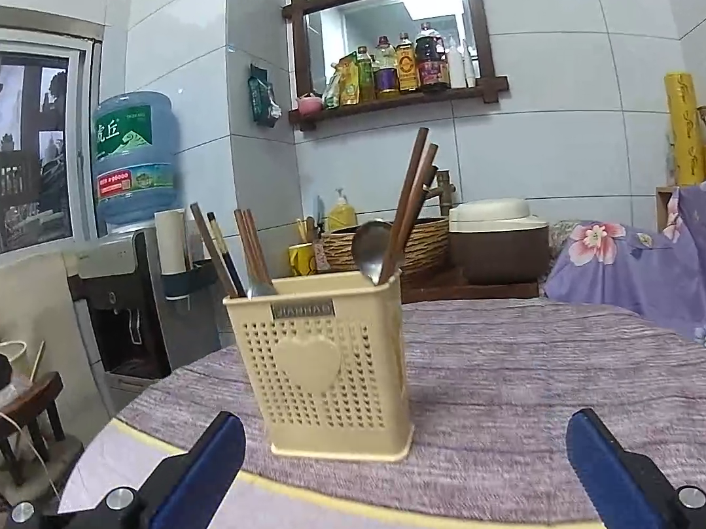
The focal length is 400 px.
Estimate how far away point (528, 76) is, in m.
1.159
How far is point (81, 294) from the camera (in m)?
0.938
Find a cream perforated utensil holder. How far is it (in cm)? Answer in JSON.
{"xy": [322, 350], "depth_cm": 30.3}
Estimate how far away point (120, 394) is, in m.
1.004
